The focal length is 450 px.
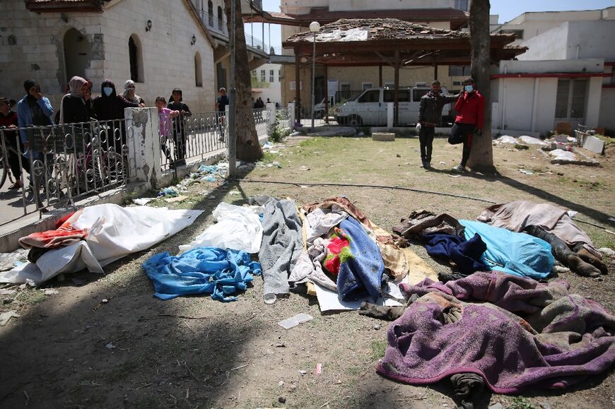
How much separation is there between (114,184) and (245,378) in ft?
15.0

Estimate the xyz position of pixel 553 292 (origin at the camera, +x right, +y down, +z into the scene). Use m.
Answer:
(1.91, 0.68, 3.47)

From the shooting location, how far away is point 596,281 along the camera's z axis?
411 centimetres

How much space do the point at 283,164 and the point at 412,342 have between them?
774 centimetres

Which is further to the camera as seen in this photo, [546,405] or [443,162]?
[443,162]

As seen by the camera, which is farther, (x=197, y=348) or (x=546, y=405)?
(x=197, y=348)

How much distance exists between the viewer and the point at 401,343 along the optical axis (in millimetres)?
2934

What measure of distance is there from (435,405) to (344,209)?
117 inches

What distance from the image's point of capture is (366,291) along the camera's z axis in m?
3.82

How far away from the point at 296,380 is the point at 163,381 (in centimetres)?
80

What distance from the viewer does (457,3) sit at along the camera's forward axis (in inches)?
1417

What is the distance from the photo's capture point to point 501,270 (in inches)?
163

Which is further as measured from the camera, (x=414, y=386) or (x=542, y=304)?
(x=542, y=304)

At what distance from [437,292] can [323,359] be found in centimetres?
112

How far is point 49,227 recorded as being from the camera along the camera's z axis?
15.6ft

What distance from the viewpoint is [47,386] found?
2.63 metres

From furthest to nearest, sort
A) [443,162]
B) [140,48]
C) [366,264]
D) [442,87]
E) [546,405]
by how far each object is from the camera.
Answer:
[442,87], [140,48], [443,162], [366,264], [546,405]

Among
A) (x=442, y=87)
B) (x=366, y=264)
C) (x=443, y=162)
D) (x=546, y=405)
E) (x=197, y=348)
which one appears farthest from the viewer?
(x=442, y=87)

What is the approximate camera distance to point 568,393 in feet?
8.53

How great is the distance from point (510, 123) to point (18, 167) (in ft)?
54.0

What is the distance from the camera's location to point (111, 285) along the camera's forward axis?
401cm

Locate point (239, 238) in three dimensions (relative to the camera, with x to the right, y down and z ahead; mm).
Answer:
(-722, 359, 4754)

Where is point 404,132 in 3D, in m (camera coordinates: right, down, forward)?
(3.89, -2.88, 17.95)
